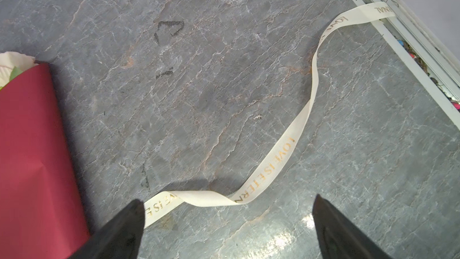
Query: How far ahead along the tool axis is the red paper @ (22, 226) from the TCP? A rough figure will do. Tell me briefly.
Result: Around 80 mm forward.
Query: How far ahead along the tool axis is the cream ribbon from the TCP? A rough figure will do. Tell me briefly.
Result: Around 101 mm forward.
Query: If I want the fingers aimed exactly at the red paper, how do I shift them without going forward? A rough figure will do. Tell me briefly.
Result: 244 mm to the left and 139 mm down.
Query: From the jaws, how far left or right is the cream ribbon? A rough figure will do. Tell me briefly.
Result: Close to 76 mm to the left.
